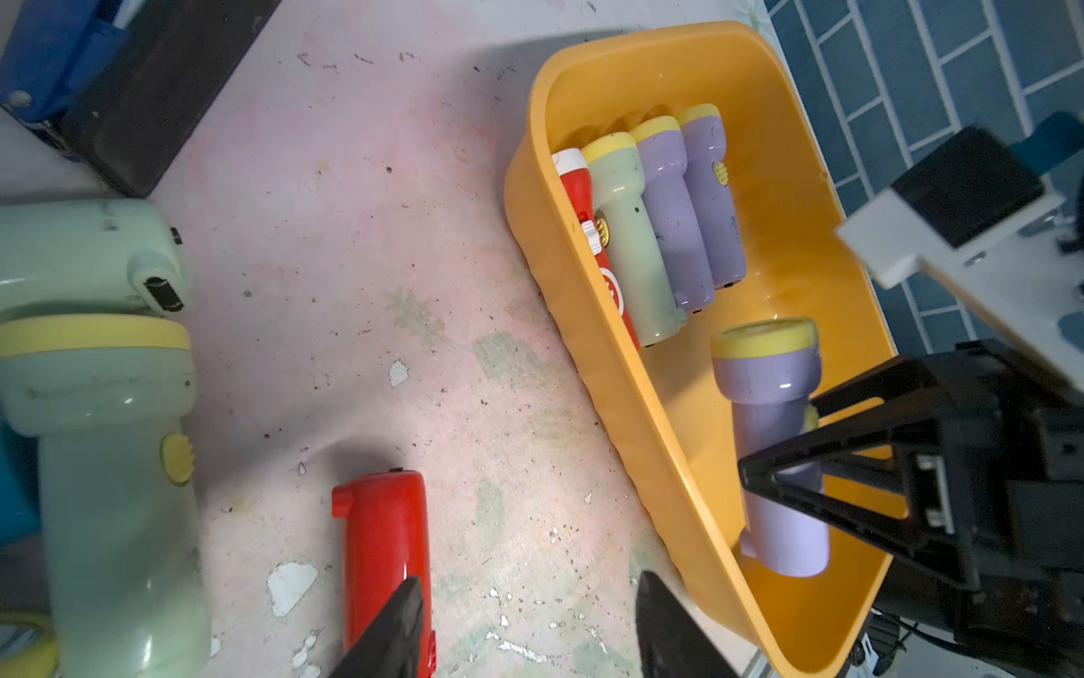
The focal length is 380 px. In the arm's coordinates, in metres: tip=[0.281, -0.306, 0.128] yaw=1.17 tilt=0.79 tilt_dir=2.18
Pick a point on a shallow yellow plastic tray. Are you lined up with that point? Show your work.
Shallow yellow plastic tray: pixel (785, 222)
Where the gripper would land if lowered straight down: (423, 503)
Error right in the picture ≈ 0.276 m
Error up in the picture ≈ 0.192 m
Picture right, in the arm's axes = (cos(yaw), sin(yaw)) = (cos(1.17), sin(1.17)) = (0.390, 0.921)
Picture up, in the arm's axes = (-sin(yaw), cos(yaw)) = (-0.921, 0.390)
Move = error right × picture right + error up × picture up = 0.276 × (0.390, 0.921) + 0.192 × (-0.921, 0.390) = (-0.069, 0.329) m
Target = tip + move = (0.281, -0.306) + (-0.069, 0.329) = (0.212, 0.023) m
Length of the move = √((-0.069)² + 0.329²) = 0.336 m
Lined up (within 0.02 m)? 0.336 ≥ 0.02, so no
